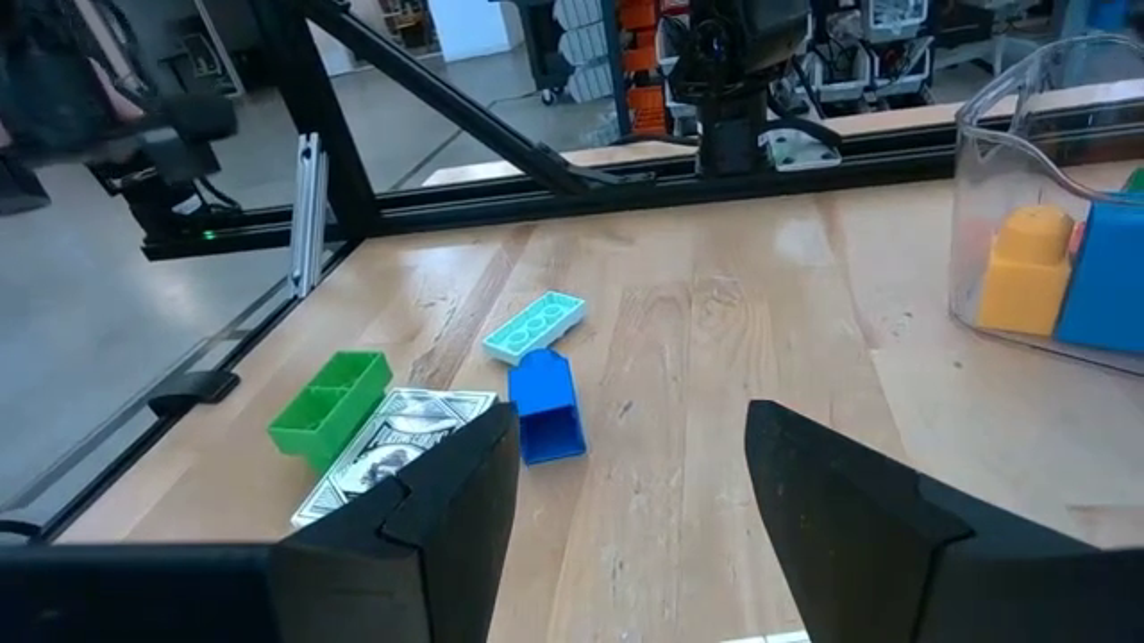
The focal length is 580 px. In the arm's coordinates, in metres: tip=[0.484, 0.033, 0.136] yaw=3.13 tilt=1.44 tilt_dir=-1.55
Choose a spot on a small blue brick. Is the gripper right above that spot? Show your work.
Small blue brick: at (542, 390)
Spot straight below the gripper: below the picture
Gap right in the picture ≈ -0.044 m
Gap up in the picture ≈ 0.141 m
Picture right, in the arm's axes = (cos(yaw), sin(yaw)) = (cos(3.13), sin(3.13)) = (-1.000, 0.012)
Picture up, in the arm's axes = (-sin(yaw), cos(yaw)) = (-0.012, -1.000)
Move = gap right * picture right + gap up * picture up = -0.044 * (-1.000, 0.012) + 0.141 * (-0.012, -1.000) = (0.042, -0.142) m
Target = tip + move = (0.484, 0.033) + (0.042, -0.142) = (0.526, -0.109) m
Length of the move = sqrt(0.042^2 + (-0.142)^2) = 0.148 m
Lined up (within 0.02 m)? 0.148 >= 0.02, so no
